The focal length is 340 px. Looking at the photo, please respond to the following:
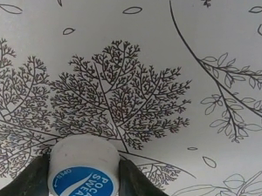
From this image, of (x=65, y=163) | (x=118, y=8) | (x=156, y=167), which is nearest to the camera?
(x=118, y=8)

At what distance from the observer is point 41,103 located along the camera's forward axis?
0.128 meters

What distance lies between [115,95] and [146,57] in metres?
0.019

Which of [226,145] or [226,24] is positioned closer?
[226,24]

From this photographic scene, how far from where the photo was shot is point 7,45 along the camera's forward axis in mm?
114

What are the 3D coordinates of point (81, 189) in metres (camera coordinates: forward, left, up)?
(0.137, 0.020, -0.038)

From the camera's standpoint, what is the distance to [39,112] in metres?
0.131

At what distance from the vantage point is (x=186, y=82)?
12.6cm

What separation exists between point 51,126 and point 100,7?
5.3 cm

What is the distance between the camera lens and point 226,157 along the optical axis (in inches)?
5.83

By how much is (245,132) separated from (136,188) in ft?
0.188

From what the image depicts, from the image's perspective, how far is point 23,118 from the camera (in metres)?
0.132

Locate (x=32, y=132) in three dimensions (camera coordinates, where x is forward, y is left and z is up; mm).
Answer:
(137, 40, -14)

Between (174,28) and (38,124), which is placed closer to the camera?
(174,28)

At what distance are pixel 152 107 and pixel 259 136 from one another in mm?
45

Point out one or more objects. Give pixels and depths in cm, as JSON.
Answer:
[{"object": "white cap", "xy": [82, 179], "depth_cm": 13.3}]

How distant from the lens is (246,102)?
5.17 inches

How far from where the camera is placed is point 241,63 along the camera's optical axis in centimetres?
12.2
